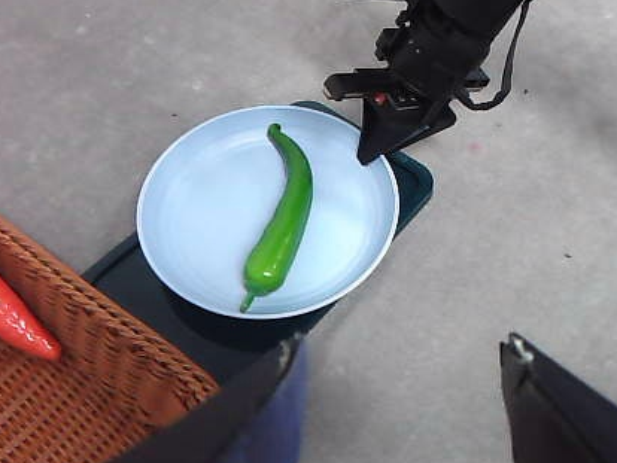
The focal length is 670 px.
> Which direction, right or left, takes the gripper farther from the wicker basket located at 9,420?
right
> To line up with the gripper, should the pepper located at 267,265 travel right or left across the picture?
right
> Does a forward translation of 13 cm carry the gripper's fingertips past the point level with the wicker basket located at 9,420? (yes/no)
no
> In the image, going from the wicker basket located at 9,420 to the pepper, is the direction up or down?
up
